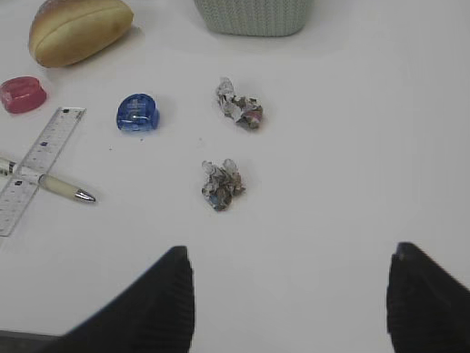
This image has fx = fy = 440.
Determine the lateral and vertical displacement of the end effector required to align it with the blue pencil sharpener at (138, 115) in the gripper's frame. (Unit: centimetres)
14.0 cm to the left, then 6.4 cm down
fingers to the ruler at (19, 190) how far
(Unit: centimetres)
36.6 cm
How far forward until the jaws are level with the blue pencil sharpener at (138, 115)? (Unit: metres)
0.321 m
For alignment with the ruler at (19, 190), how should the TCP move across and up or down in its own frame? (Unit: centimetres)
23.3 cm to the left, then 11.3 cm down
